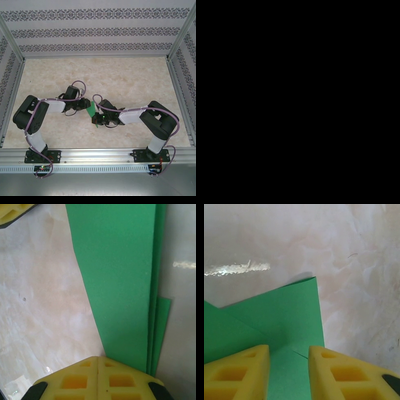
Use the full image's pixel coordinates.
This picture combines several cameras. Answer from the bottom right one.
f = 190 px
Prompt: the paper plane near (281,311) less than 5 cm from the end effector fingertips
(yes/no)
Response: Yes

